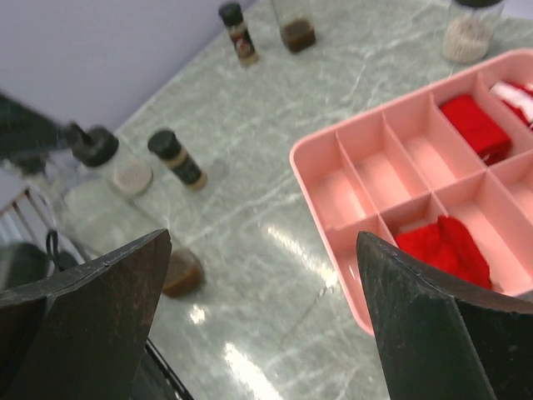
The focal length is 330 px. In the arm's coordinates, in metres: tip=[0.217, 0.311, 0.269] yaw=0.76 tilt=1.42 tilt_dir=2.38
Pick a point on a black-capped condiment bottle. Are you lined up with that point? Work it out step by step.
Black-capped condiment bottle: at (163, 143)
Spot straight below the gripper: (338, 330)
Gap right in the picture: about -0.190 m
Gap up in the picture: about 0.218 m
Picture right, in the arm's axes = (cos(yaw), sin(yaw)) = (cos(0.76), sin(0.76)) = (0.725, 0.689)
Picture up, in the arm's axes = (-sin(yaw), cos(yaw)) = (-0.689, 0.725)
Move = gap right * picture right + gap up * picture up = -0.190 * (0.725, 0.689) + 0.218 * (-0.689, 0.725) = (-0.288, 0.027) m
Goal = tip + move = (0.217, 0.311) + (-0.288, 0.027) = (-0.071, 0.338) m
Distance to move = sqrt((-0.288)^2 + 0.027^2) = 0.289 m
Lined up (within 0.02 m)? 0.289 >= 0.02, so no
